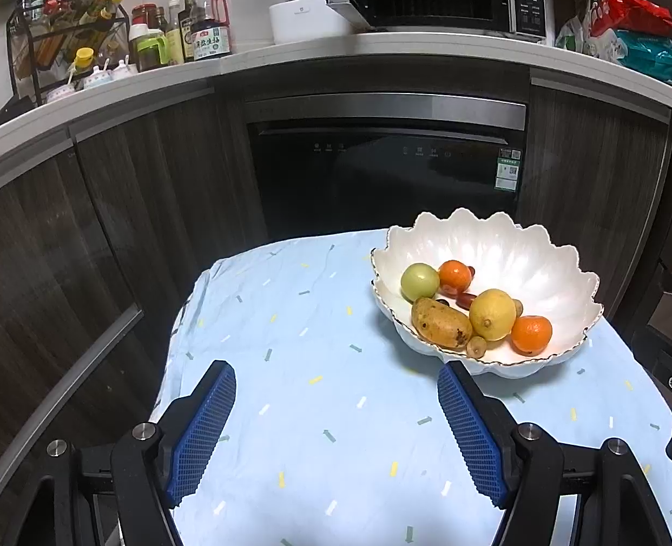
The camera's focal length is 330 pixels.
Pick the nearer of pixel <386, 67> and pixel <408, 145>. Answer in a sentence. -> It looks like pixel <386, 67> is nearer.
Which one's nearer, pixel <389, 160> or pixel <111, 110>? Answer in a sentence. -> Pixel <111, 110> is the nearer one.
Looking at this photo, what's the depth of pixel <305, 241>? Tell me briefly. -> Somewhere near 55 centimetres.
